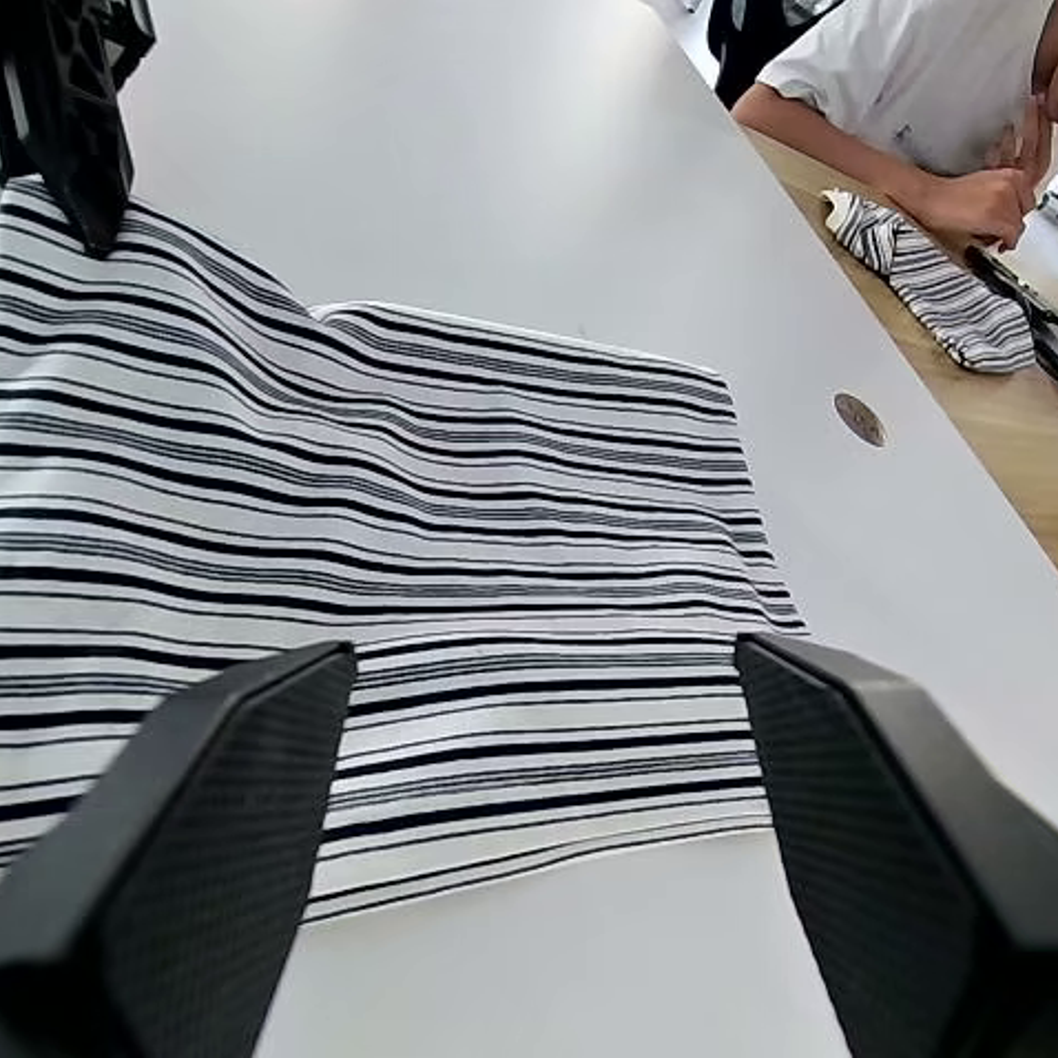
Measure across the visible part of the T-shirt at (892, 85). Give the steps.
Real size ≈ 29.1 cm
Edge pixels: (766, 85), (1030, 85)
Apparent size = 1030 - 766 = 264 px
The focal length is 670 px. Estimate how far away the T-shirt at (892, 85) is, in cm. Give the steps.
Depth = focal length · real size / apparent size = 670 · 29.1 / 264 = 73.9 cm
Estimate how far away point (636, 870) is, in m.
0.20
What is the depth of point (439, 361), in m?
0.28
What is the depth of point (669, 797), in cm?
21.6
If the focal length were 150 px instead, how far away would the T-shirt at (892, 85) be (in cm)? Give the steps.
Depth = focal length · real size / apparent size = 150 · 29.1 / 264 = 16.5 cm
